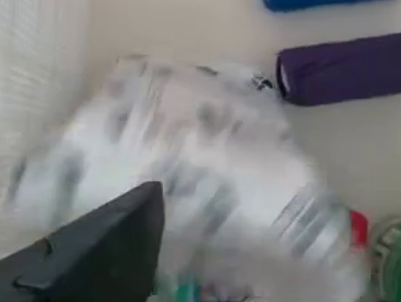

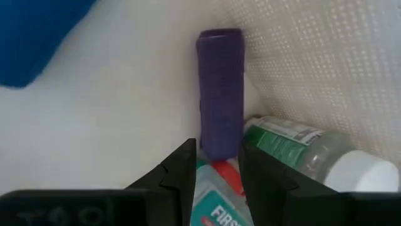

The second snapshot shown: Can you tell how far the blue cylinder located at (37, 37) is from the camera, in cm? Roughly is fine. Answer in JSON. {"value_cm": 12}
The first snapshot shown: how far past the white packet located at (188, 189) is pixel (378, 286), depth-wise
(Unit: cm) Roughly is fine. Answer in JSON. {"value_cm": 11}
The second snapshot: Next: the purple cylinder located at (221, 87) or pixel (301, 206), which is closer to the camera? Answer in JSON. {"value": "pixel (301, 206)"}
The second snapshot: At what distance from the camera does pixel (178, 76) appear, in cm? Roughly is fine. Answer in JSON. {"value_cm": 18}
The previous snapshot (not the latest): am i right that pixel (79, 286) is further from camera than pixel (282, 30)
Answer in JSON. {"value": false}
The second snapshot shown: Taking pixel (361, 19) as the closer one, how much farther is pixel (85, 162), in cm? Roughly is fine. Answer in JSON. {"value_cm": 6}
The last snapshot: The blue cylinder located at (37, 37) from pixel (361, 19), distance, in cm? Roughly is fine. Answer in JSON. {"value_cm": 18}
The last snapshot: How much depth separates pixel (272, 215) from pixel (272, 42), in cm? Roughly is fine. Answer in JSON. {"value_cm": 8}
